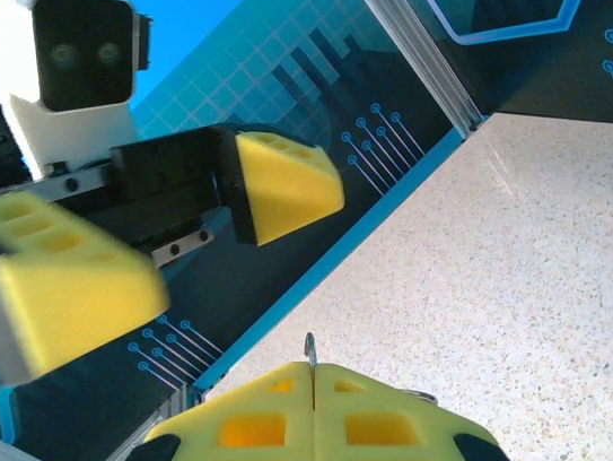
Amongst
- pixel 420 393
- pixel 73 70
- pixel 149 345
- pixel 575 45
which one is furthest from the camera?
pixel 149 345

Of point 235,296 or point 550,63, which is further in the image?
point 235,296

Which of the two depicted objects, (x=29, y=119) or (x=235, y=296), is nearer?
(x=29, y=119)

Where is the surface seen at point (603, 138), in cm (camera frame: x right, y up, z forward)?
(36.9, 11.5, 54.1)

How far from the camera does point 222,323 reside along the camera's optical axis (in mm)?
829

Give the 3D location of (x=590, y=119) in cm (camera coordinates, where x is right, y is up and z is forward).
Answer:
(37.6, 14.7, 57.5)

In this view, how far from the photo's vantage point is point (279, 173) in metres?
0.205

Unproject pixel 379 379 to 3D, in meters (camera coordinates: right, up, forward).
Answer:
(0.087, -0.176, 0.526)

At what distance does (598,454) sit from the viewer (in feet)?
1.082

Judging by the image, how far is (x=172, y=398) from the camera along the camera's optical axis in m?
0.837

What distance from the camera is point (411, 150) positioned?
826 millimetres

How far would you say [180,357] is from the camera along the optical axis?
82.4 centimetres

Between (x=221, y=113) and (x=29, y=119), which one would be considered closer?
(x=29, y=119)

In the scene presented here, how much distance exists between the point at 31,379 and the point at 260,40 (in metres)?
0.675

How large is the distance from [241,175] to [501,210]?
0.459 meters

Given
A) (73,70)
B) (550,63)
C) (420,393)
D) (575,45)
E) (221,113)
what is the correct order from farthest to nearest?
(221,113), (550,63), (575,45), (420,393), (73,70)

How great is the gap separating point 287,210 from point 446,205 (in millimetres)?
509

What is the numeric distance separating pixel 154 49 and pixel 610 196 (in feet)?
2.098

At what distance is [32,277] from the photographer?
10.8 cm

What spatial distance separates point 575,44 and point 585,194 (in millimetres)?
176

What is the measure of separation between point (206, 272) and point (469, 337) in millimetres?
473

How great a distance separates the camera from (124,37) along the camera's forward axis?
0.175 metres

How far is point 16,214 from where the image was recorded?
0.428ft
